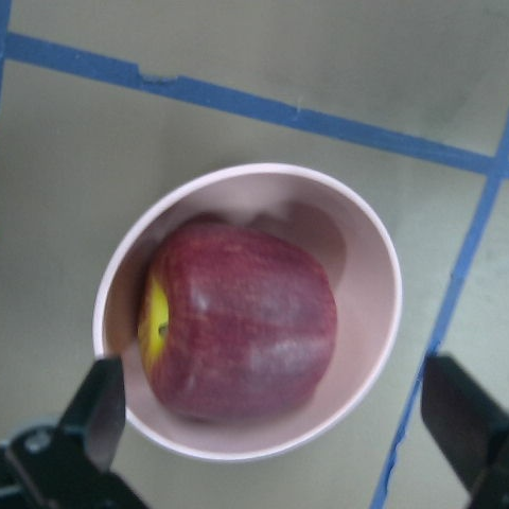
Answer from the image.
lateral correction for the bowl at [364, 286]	right
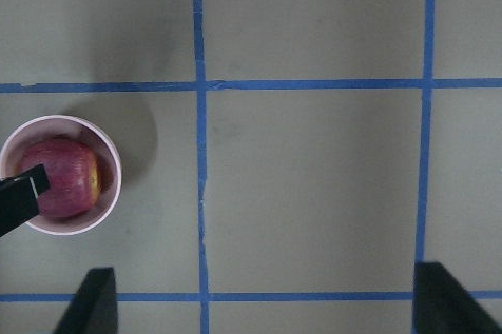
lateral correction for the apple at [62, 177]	left
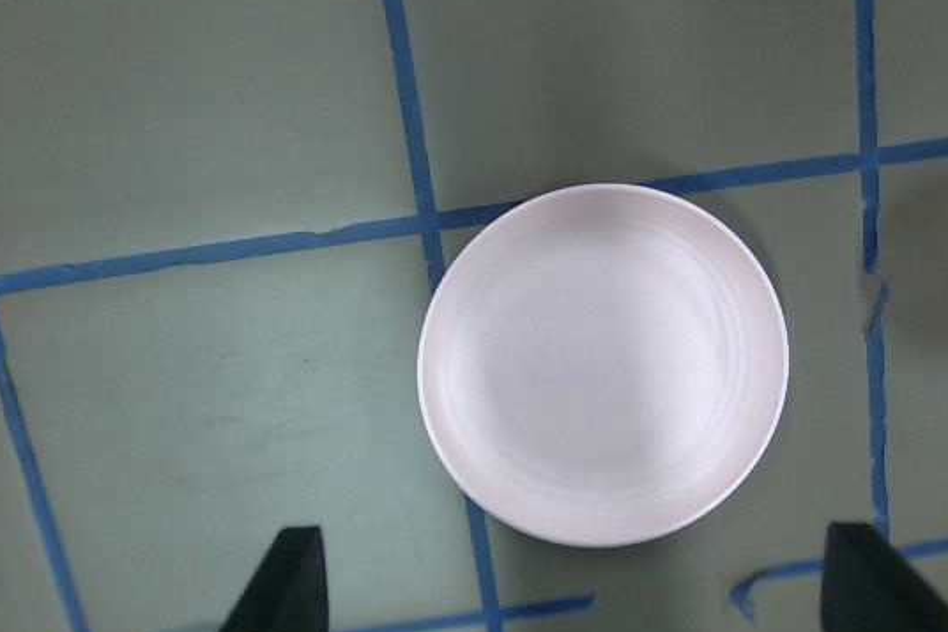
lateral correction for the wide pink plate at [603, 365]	right
